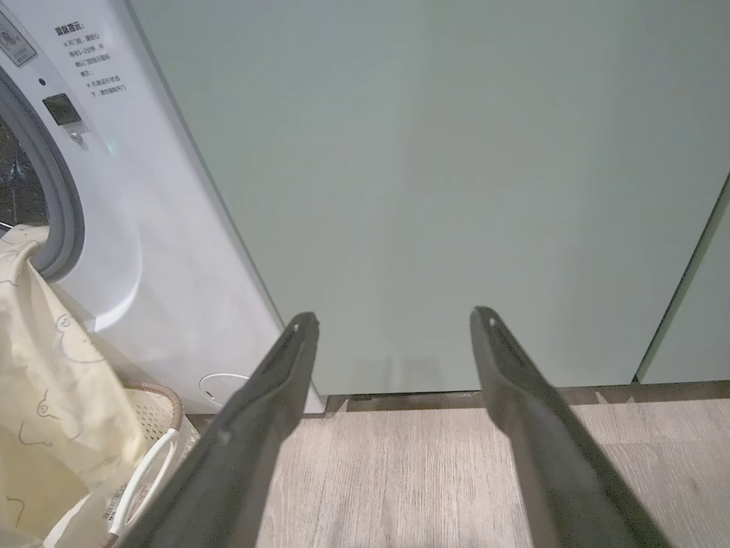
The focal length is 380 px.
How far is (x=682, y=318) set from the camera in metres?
0.37

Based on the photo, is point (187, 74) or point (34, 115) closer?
point (187, 74)

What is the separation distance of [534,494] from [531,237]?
0.957 ft

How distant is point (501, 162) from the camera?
27.8 centimetres

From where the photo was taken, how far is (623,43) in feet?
0.72

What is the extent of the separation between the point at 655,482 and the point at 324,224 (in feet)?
1.73

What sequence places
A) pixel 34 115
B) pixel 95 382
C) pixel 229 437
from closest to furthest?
pixel 229 437 < pixel 34 115 < pixel 95 382

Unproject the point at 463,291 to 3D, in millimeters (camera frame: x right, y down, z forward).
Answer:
(100, 19, 371)

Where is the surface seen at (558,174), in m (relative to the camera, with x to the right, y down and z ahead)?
(0.153, -0.079, 0.281)

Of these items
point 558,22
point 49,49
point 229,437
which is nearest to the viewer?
point 229,437

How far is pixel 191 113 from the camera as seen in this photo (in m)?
0.28

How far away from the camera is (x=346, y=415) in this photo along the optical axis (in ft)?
1.93

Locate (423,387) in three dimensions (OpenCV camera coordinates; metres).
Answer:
(0.077, 0.152, 0.491)

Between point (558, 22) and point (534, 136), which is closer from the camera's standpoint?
point (558, 22)

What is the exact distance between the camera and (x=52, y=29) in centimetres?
24.7

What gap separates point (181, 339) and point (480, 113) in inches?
16.52

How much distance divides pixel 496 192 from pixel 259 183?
0.19 meters

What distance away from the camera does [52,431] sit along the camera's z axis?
1.596 feet

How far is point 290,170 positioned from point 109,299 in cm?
30.8

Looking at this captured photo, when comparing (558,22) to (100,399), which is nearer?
(558,22)

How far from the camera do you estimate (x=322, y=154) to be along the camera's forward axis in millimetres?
289

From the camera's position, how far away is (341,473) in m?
0.52

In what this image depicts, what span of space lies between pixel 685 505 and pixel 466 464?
0.27 meters
